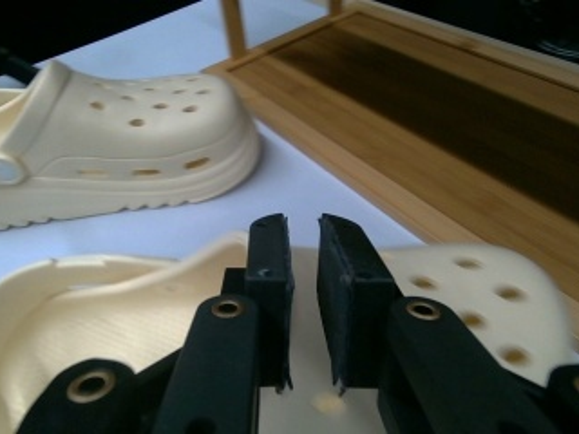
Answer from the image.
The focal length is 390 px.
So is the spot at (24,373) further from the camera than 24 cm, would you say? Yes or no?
No.
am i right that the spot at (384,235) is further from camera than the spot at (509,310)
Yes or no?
Yes.
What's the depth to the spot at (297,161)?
Around 32 cm.
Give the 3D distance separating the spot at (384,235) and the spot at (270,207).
Around 8 cm.
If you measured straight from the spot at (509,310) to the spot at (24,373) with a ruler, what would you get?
Around 18 cm.
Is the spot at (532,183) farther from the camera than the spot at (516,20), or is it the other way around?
The spot at (516,20).
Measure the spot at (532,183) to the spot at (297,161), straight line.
Around 16 cm.
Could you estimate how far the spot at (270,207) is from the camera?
Around 29 cm.
